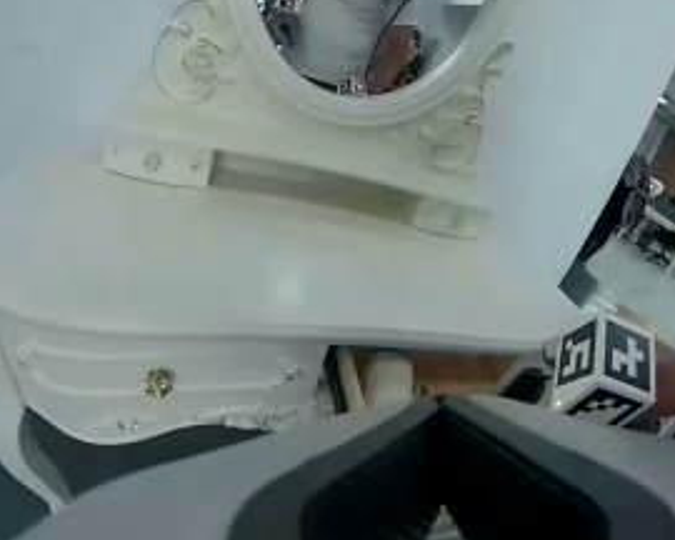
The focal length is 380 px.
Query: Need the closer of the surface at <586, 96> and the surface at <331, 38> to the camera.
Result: The surface at <331, 38> is closer to the camera.
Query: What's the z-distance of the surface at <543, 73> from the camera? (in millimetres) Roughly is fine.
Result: It's about 700 mm away.
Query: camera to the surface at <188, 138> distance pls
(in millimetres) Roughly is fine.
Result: Maybe 563 mm.
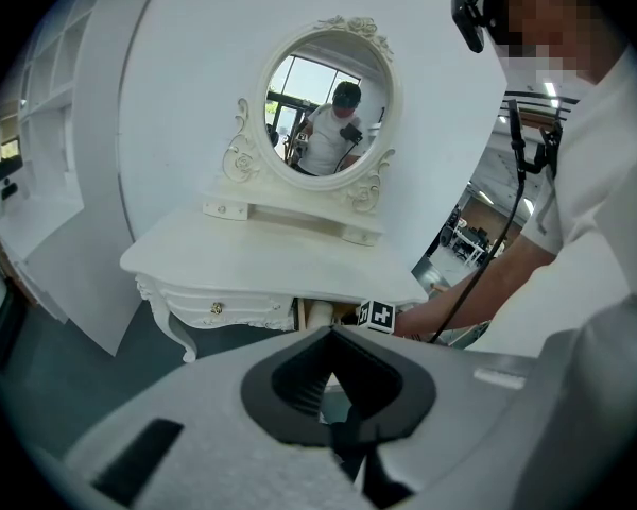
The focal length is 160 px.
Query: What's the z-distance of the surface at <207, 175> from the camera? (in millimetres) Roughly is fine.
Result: It's about 540 mm away.
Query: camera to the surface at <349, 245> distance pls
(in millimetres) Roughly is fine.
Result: Maybe 655 mm.
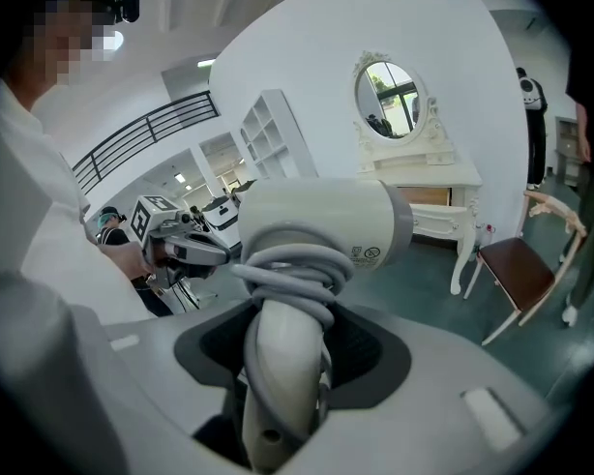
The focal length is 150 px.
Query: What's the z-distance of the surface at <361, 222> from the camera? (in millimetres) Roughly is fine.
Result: It's about 102 mm away.
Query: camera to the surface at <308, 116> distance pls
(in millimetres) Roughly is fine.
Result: Maybe 1263 mm.
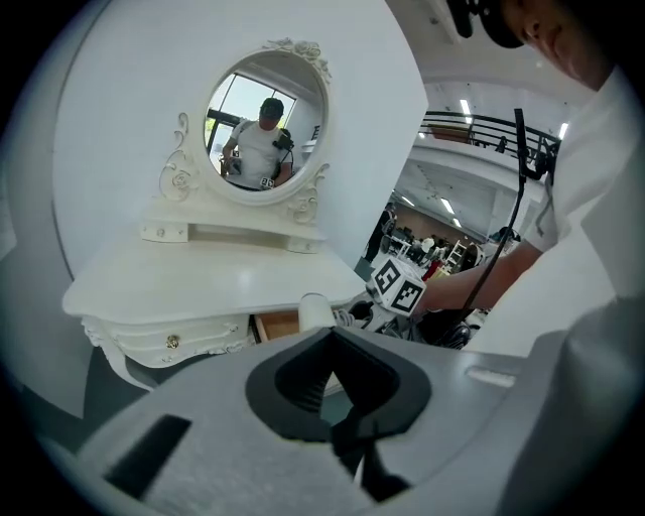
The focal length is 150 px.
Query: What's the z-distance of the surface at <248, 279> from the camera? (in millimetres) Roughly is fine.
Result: It's about 416 mm away.
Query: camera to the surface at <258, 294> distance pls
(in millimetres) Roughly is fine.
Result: Maybe 384 mm.
